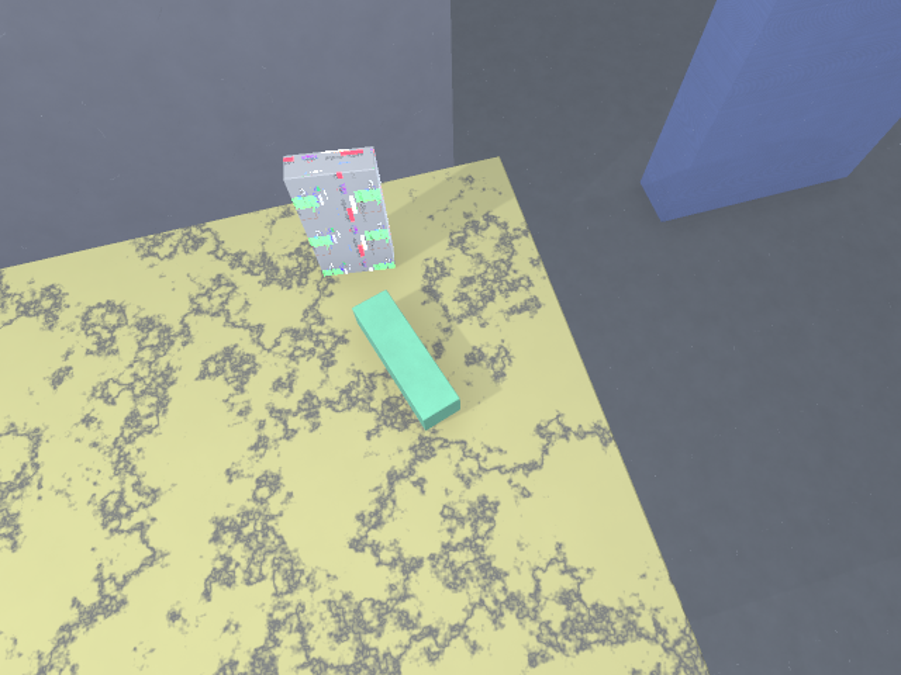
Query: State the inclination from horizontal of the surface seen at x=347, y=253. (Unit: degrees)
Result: 90 degrees
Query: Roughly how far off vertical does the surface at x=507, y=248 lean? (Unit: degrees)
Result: 90 degrees
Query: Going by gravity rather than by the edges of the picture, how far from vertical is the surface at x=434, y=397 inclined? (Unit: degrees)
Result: 90 degrees
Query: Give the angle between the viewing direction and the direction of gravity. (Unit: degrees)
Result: 25 degrees
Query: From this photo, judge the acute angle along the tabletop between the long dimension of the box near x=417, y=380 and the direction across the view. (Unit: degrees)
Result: 58 degrees
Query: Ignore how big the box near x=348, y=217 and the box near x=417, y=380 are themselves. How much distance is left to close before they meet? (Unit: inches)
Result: 1.8 inches
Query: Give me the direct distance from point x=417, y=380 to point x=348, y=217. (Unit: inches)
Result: 6.7 inches
